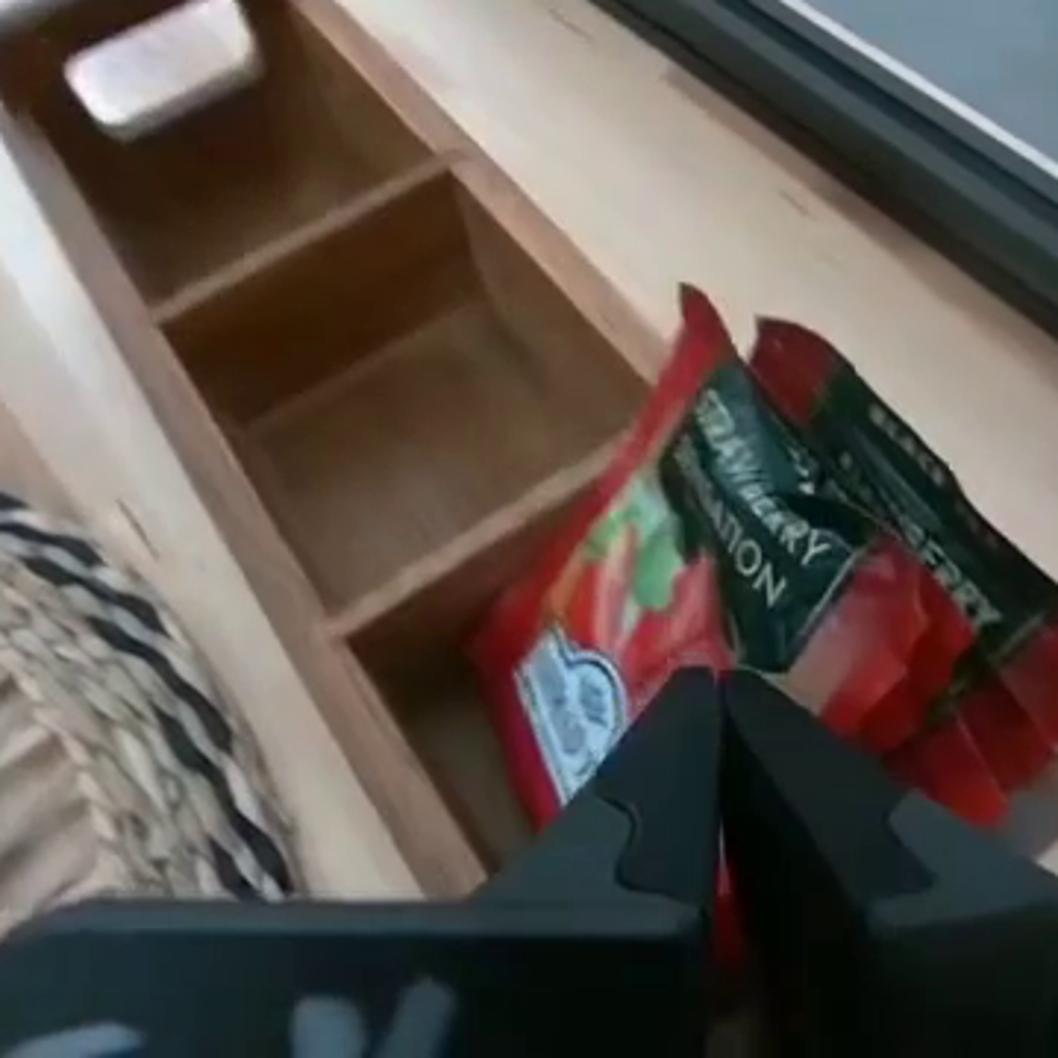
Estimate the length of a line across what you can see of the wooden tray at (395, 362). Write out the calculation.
Physical span ~ 7.7 cm
Edge pixels: (193, 474), (578, 259)
Apparent span = sqrt((578 - 193)**2 + (474 - 259)**2) = 441 px
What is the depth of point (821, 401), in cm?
12.7
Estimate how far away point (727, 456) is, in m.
0.122
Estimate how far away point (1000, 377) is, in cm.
21.3
